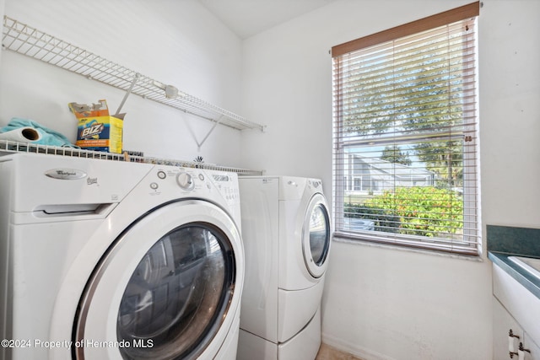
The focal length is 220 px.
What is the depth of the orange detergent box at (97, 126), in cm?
107.4
